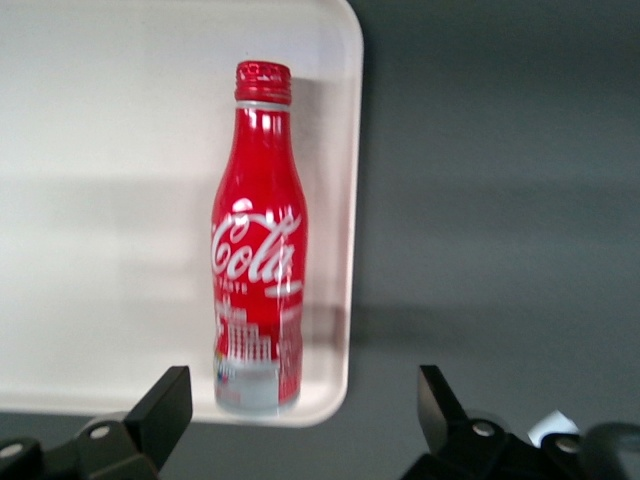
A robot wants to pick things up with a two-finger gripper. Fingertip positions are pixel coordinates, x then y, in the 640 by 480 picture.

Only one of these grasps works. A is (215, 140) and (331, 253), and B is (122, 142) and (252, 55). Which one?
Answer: A

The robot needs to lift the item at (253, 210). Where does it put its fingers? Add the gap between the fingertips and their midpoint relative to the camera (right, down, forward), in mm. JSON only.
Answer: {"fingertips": [[202, 240], [326, 246]], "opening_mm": 69, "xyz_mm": [-33, 2, 212]}

